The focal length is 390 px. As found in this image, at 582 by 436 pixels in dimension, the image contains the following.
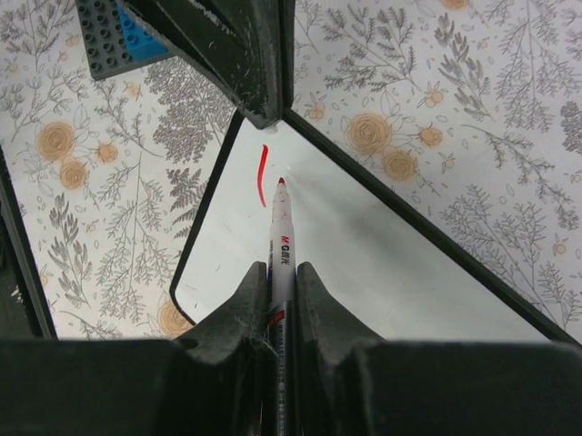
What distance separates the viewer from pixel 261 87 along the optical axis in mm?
167

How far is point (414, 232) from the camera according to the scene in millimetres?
166

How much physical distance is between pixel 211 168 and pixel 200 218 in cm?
12.5

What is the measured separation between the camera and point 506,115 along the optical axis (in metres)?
0.356

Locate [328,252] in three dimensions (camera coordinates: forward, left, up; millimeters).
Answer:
(199, -19, -18)

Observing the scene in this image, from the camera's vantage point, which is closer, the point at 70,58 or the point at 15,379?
the point at 15,379

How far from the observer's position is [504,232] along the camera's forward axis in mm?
341

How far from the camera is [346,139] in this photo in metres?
0.363

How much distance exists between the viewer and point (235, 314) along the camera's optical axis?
0.092 meters

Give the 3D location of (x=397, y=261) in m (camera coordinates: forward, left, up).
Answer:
(0.178, -0.048, -0.019)

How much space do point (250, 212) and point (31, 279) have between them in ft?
0.890

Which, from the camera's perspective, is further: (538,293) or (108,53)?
(108,53)

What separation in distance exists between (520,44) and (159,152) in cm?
35.2

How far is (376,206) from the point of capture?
170 mm

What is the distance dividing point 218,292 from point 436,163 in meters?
0.222

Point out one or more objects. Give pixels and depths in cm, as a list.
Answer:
- marker (280, 227): 15.3 cm

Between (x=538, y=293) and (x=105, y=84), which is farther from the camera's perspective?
(x=105, y=84)

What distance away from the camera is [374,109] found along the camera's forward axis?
0.365m
